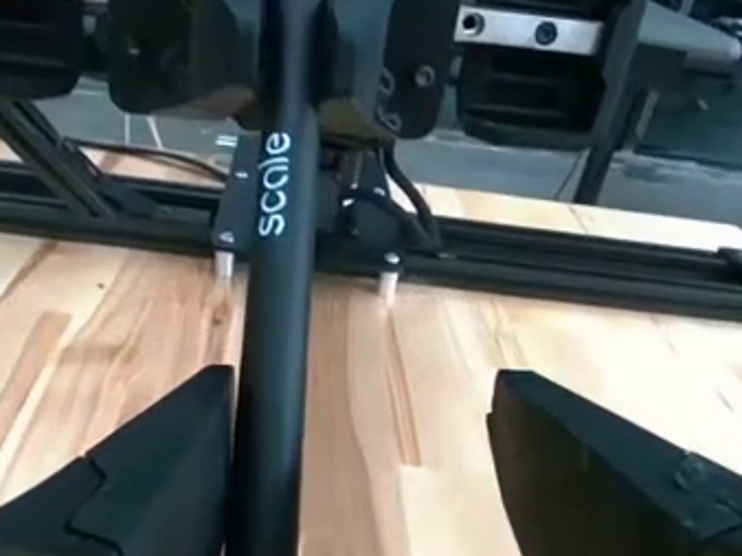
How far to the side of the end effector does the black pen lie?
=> From here, 15 millimeters left.
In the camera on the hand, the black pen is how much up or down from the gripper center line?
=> Should be 15 millimeters up.
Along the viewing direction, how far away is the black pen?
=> That's 106 millimeters.
